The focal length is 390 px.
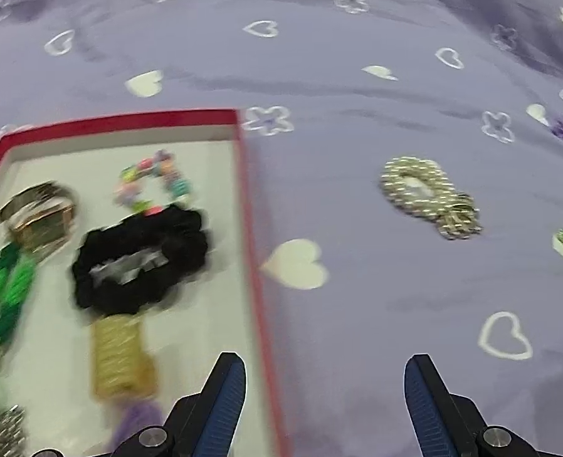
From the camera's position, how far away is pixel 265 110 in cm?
34.2

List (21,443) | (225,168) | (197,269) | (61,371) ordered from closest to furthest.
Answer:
(21,443), (61,371), (197,269), (225,168)

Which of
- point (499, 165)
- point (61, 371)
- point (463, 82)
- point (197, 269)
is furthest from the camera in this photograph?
point (463, 82)

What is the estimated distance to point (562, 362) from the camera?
190mm

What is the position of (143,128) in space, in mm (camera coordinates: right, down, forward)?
(-113, -82, 295)

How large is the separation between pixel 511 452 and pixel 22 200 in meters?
0.30

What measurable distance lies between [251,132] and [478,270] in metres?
0.21

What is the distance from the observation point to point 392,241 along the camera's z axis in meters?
0.25

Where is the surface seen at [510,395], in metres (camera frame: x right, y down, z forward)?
(0.127, 0.092, 0.174)

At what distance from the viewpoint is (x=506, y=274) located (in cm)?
24.5

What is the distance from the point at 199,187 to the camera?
0.892 feet

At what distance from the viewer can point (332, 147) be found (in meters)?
0.31

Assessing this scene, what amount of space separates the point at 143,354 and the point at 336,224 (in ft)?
0.50

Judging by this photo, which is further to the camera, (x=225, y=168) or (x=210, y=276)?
(x=225, y=168)

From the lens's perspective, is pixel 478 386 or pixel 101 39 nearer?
pixel 478 386

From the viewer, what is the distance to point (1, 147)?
26.2 cm

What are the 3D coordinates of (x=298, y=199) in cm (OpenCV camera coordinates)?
(1.2, -2.0, 27.3)

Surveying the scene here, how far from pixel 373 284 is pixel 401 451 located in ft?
0.34

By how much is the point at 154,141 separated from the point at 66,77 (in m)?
0.16

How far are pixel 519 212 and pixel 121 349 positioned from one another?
31.6 centimetres

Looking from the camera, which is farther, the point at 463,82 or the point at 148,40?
the point at 463,82

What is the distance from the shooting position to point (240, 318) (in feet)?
0.67

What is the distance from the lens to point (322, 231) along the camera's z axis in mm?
254
